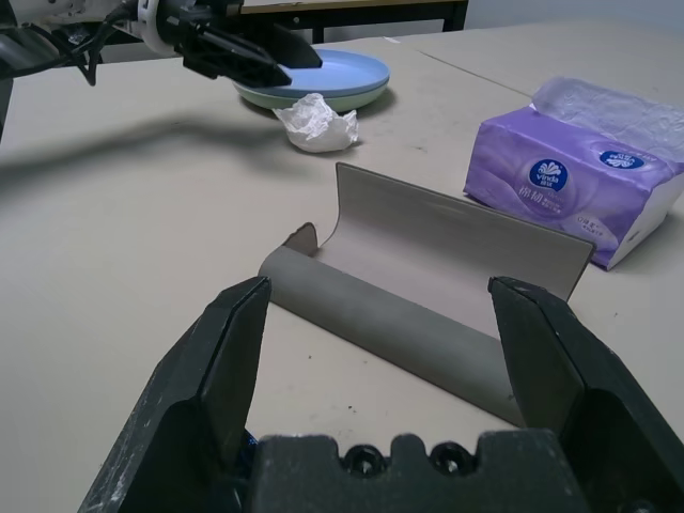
dist pixel (75, 25) to the pale green plate @ (353, 99): 26.0 cm
pixel (75, 25) depth value: 33.7 cm
depth diff the pale green plate @ (353, 99) - pixel (34, 460): 28.7 cm
